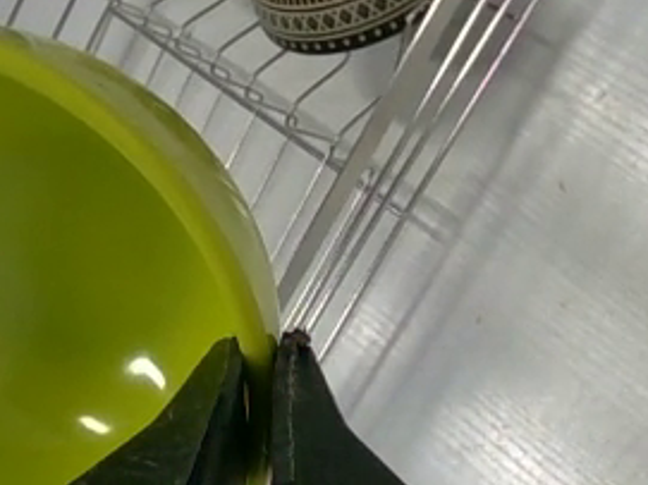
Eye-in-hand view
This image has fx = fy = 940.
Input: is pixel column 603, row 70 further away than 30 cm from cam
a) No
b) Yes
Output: b
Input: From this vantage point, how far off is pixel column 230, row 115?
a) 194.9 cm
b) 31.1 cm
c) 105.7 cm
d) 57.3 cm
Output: d
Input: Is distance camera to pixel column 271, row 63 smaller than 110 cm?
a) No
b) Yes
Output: b
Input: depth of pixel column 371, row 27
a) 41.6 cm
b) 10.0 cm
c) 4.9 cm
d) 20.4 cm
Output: a
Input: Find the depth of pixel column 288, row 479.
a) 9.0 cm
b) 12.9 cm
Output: a
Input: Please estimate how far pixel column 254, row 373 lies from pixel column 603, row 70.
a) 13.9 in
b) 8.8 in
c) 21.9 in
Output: a
